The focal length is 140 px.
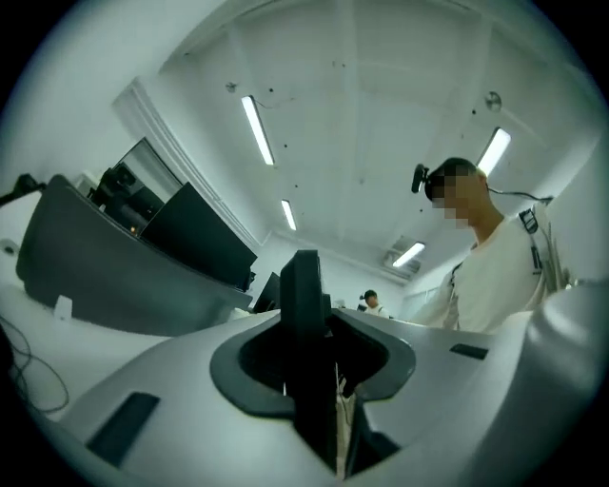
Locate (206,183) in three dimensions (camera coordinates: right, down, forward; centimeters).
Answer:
(-212.6, -120.7, 258.1)

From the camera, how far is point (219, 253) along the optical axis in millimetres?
576

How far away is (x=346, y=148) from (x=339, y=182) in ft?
2.614

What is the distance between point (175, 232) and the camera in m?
0.378

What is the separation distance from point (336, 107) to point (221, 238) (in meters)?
2.528

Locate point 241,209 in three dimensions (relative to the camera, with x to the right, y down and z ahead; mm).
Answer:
(-1831, -838, 3751)

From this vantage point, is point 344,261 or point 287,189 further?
point 344,261

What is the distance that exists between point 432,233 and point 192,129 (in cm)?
552.6

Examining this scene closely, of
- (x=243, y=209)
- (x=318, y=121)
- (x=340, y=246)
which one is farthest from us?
(x=340, y=246)

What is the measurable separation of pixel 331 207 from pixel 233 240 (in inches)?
134.50

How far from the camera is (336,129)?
2.084 meters

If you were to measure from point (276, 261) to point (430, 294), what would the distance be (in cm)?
456.6

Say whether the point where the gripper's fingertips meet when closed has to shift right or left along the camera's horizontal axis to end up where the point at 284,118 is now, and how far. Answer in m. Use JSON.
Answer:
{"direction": "left", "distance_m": 0.425}

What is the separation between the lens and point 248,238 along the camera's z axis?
14.436 ft

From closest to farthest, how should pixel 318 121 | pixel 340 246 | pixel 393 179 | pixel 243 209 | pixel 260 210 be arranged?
pixel 318 121, pixel 393 179, pixel 243 209, pixel 260 210, pixel 340 246

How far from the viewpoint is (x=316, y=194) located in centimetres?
362.0

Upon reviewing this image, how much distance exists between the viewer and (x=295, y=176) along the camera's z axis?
133.78 inches

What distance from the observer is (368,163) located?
7.640 feet

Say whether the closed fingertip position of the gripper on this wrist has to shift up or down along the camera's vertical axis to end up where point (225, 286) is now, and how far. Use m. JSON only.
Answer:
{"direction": "down", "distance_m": 0.122}

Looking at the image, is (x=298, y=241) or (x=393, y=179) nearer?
(x=393, y=179)

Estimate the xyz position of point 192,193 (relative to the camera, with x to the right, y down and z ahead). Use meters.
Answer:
(-0.374, -0.152, 0.386)

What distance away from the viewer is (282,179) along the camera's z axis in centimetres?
364.9

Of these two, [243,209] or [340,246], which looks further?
[340,246]

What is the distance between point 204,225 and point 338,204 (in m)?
3.430

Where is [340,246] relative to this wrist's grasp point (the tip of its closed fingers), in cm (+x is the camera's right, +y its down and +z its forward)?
(114.6, 19.3, 482.6)

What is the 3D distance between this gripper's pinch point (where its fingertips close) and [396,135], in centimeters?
266.4

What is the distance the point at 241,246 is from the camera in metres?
0.686
